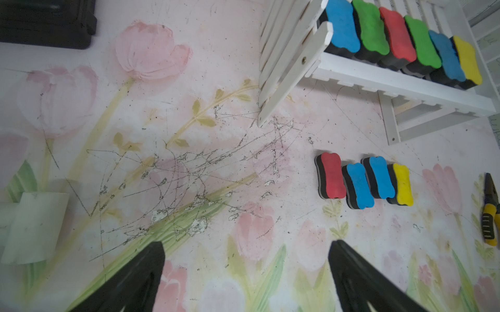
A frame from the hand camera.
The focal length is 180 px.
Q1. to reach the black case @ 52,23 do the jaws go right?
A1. no

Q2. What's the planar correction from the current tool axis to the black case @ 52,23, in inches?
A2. left: 9.3, up: 4.9

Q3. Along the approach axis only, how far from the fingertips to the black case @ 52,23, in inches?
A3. 7.7

